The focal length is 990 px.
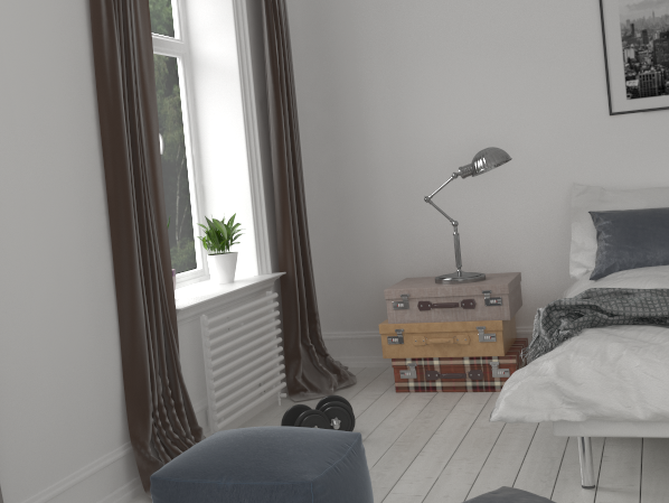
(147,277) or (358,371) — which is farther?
(358,371)

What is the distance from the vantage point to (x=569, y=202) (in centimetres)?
571

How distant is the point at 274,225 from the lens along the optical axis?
18.4 ft

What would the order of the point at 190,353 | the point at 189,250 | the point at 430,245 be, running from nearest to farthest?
the point at 190,353
the point at 189,250
the point at 430,245

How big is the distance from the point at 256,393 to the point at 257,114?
1.56m

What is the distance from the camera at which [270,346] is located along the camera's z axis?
5.13 metres

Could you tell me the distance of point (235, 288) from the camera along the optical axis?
4.85 m

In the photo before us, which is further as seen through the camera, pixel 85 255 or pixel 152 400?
pixel 152 400

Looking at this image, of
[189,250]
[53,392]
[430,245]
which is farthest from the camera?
[430,245]

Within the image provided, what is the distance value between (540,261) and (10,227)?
3.40 metres

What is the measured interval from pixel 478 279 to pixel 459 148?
906 millimetres

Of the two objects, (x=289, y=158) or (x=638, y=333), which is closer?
(x=638, y=333)

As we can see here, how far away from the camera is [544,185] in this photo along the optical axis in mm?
5747

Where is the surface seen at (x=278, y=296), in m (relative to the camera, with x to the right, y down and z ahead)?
(-0.32, 0.25, 5.59)

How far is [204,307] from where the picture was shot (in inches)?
180

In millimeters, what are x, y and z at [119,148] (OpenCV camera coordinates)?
(-846, -404, 3832)

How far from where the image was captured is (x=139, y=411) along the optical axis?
389 cm

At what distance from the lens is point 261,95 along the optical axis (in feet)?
18.2

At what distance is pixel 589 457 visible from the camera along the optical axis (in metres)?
3.64

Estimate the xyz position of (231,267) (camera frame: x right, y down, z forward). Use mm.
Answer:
(-539, 82, 5155)

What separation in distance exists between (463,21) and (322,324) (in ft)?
6.60

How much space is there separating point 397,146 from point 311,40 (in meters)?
0.84

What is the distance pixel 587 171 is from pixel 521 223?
18.2 inches
